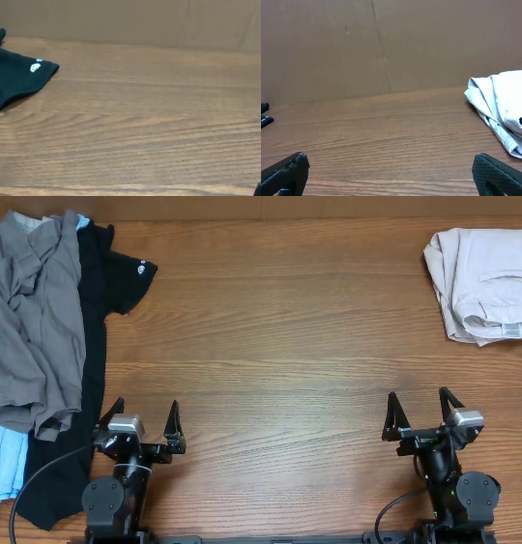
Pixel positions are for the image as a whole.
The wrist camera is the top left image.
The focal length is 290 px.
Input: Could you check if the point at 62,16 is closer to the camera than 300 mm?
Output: nope
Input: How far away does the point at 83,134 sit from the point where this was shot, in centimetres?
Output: approximately 36.6 cm
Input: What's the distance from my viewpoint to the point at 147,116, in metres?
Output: approximately 0.417 m
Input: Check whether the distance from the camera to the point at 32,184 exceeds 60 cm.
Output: nope
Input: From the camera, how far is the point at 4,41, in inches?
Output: approximately 21.8 in
